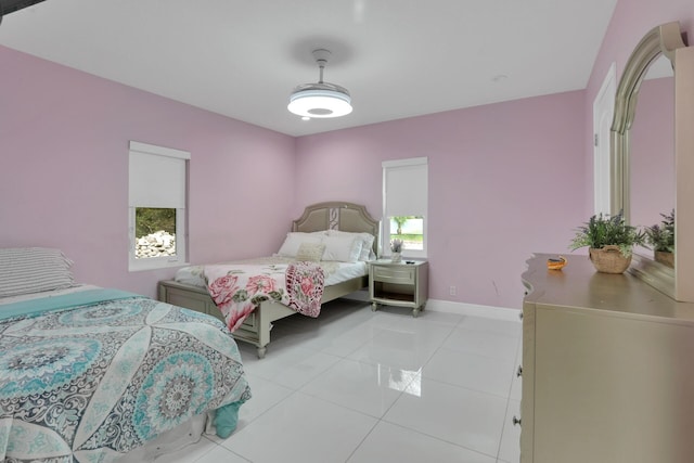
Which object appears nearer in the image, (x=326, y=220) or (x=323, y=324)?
(x=323, y=324)

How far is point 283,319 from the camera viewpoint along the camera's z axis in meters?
4.13

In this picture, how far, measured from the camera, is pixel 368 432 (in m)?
1.93

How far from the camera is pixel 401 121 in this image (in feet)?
15.2

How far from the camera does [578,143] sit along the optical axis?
3.58 meters

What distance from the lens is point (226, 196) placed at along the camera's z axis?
445 centimetres

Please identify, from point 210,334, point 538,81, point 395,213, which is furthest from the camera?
point 395,213

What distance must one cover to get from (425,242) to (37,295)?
13.1 ft

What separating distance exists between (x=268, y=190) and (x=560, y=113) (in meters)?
3.89

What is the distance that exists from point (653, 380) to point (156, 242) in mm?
4253

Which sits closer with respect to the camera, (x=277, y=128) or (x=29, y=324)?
(x=29, y=324)

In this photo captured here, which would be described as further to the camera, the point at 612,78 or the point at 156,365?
the point at 612,78

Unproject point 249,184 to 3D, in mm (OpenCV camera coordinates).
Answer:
(-1397, -671, 4785)

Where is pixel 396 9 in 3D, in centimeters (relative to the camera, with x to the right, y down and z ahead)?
(33, -149, 222)

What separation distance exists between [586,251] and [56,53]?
16.4 ft

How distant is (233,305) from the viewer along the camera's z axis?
2.96 m

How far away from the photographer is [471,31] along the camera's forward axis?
248 cm

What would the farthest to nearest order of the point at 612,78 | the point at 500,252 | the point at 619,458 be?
the point at 500,252, the point at 612,78, the point at 619,458

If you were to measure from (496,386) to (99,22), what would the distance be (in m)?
3.87

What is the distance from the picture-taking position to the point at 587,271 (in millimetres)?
1624

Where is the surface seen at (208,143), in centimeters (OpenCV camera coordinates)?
(-176, -112, 423)

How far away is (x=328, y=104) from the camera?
283 cm

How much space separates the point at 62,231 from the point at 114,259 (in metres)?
0.51
